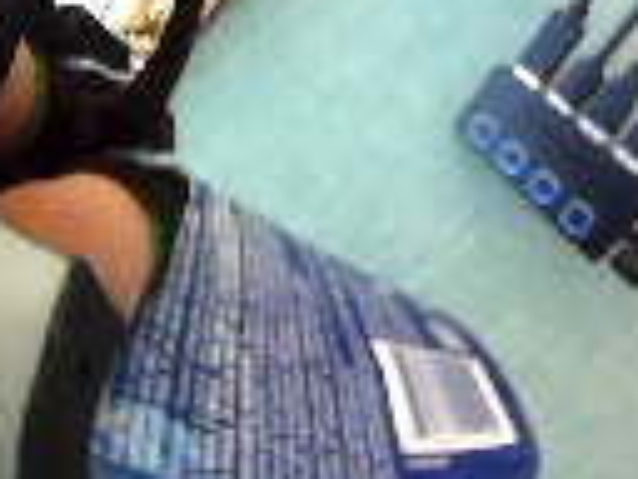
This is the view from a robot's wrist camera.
What's the range from the camera to pixel 580,162?
5.0 inches
What's the range from the camera to pixel 421,246?
7.3 inches
What's the range from the camera to pixel 560,152?
5.2 inches
What's the range from the camera to pixel 291,167?
8.2 inches
